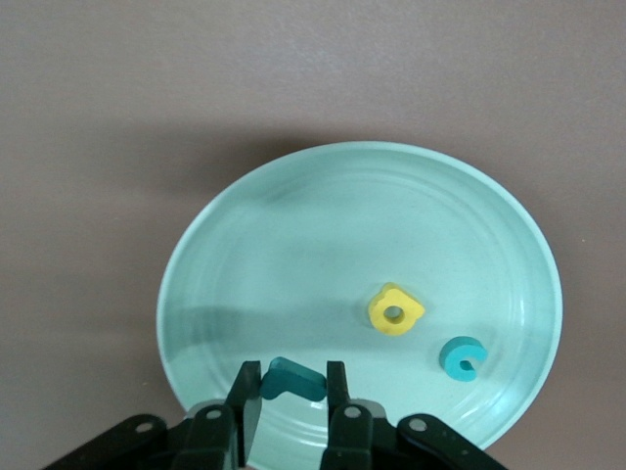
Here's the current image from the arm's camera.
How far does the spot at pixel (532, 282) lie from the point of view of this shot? 18.3 centimeters or so.
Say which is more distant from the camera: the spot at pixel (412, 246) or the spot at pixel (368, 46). the spot at pixel (412, 246)
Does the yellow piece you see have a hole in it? Yes, a round hole.
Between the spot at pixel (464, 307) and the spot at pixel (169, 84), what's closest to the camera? The nearer one is the spot at pixel (169, 84).
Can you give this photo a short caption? Robot gripper over a plate of small shapes
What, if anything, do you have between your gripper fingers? A small teal piece with a curved shape is between my fingers.
